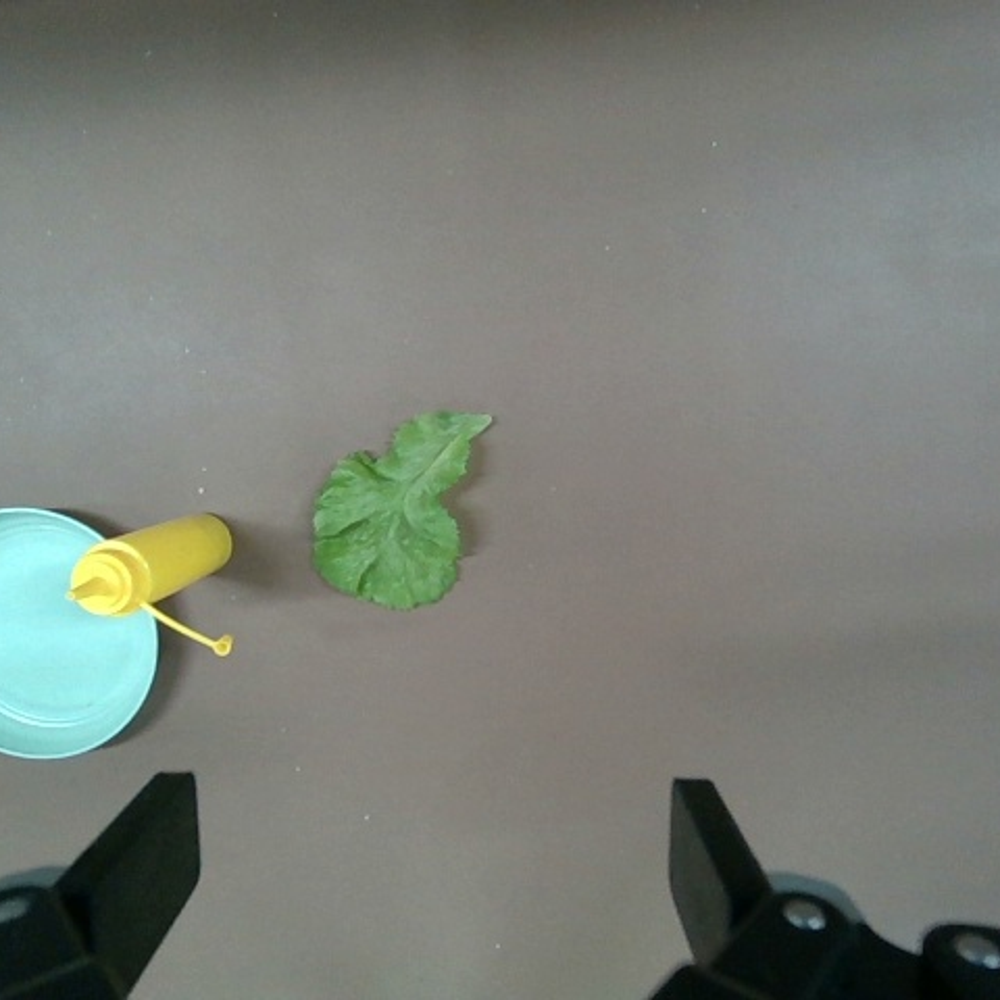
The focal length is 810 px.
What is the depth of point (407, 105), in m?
0.57
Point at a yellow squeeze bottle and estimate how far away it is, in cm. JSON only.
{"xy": [130, 571], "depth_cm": 47.3}
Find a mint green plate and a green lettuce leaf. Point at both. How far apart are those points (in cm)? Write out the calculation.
Mint green plate: at (42, 678), depth ≈ 63.5 cm
Green lettuce leaf: at (386, 536), depth ≈ 59.9 cm
Offset across the image ≈ 30.1 cm
Depth offset = 63.5 − 59.9 = 3.6 cm
Distance = √(offset across the image² + depth offset²) = √(30.1² + 3.6²) = 30.3 cm
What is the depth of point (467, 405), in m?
0.60
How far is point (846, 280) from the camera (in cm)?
57.1
